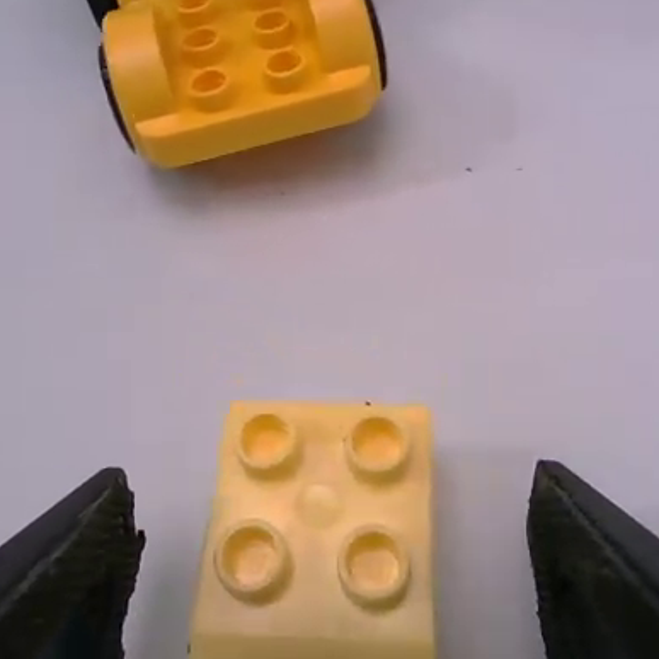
### How far should the hand move laterally to line up with the pale yellow block seen at (315, 508)? I need it in cm.
0.2 left

